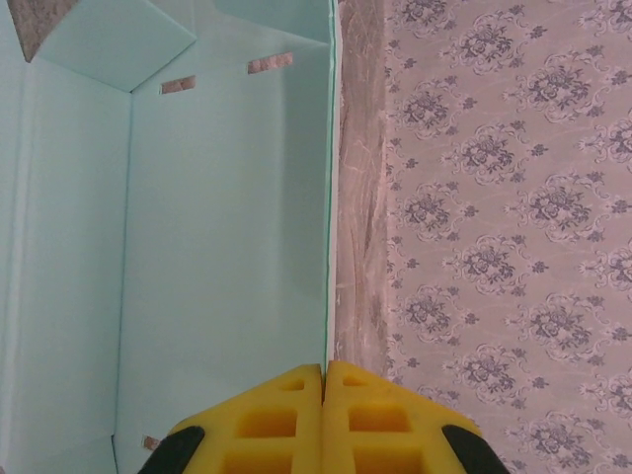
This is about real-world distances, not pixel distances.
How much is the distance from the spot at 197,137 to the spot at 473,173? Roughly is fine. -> Close to 32 cm.
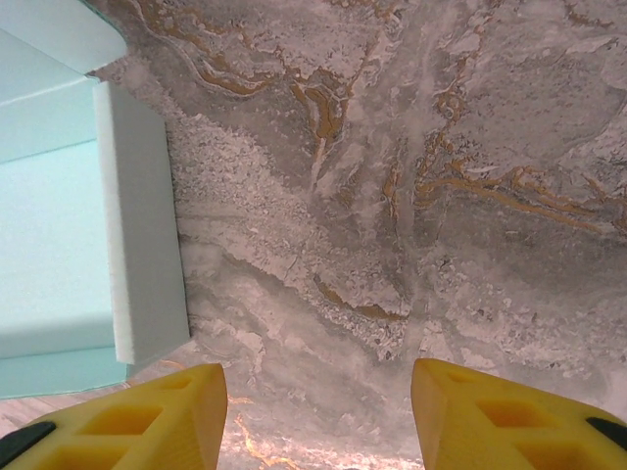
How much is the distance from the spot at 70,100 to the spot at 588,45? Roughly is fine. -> Close to 20 cm.
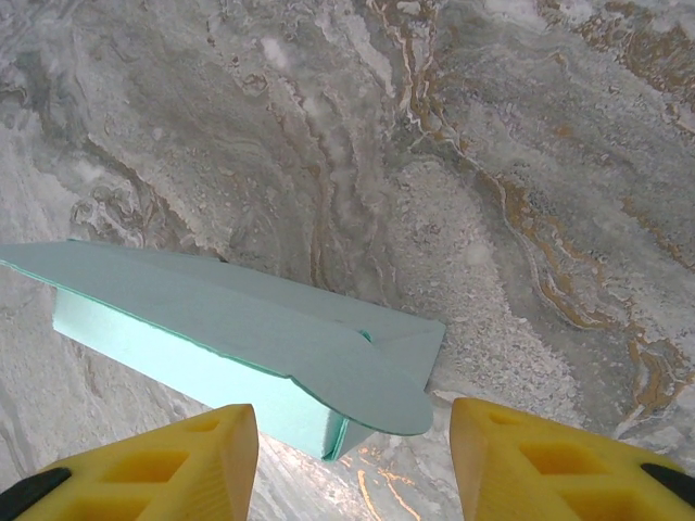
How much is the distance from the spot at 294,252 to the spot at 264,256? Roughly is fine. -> Close to 2 cm.
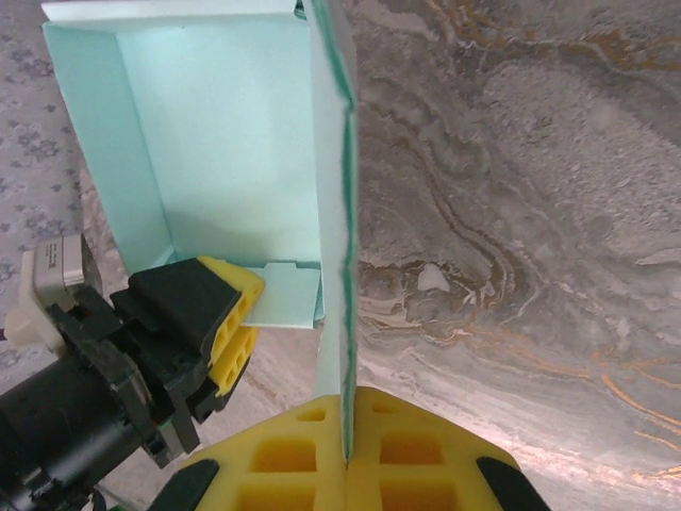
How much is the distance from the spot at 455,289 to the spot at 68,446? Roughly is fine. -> Close to 21 cm.
